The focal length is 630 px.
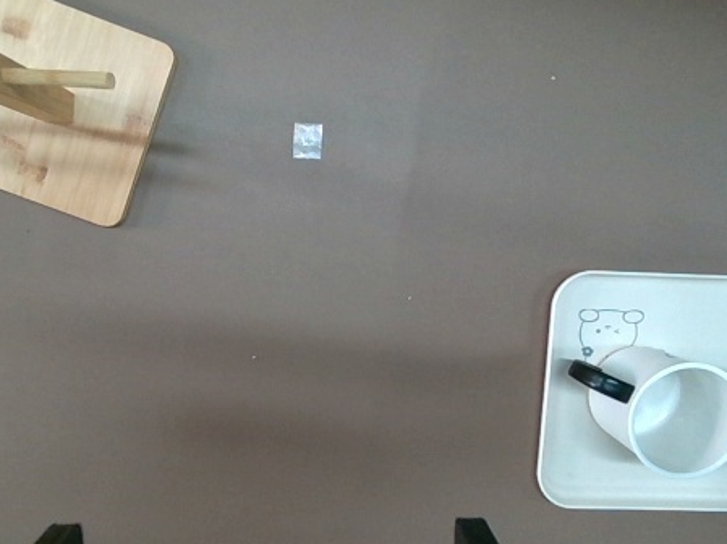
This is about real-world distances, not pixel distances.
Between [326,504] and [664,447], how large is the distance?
0.990ft

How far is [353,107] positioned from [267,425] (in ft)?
0.940

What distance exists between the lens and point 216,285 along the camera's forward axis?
537mm

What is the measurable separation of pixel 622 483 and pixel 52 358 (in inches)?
20.79

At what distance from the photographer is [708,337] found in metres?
0.589

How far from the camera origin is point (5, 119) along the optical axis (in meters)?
0.500

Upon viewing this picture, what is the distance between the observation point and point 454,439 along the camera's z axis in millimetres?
571

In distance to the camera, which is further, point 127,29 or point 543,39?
point 543,39

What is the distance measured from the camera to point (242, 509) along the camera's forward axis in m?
0.555

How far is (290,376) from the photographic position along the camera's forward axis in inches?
21.67

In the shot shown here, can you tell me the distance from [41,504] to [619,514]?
53.2 cm

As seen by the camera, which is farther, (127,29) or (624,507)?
(624,507)

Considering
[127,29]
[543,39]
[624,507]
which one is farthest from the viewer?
[624,507]

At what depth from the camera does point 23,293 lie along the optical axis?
0.519m

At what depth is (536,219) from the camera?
564 mm

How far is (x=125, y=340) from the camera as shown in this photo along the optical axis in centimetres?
53.2

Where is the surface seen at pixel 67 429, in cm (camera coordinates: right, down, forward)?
(-26.3, 14.0, 53.2)

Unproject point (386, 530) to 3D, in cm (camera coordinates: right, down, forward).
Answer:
(2.1, 23.8, 57.1)

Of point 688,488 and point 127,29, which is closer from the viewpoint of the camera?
point 127,29

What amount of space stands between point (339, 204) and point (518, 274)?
0.170 metres

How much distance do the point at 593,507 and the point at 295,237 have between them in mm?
368

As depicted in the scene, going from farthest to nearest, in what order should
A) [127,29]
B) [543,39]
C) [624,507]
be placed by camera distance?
[624,507], [543,39], [127,29]

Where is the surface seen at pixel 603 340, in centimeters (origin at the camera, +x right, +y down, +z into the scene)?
(21.4, 6.2, 57.9)
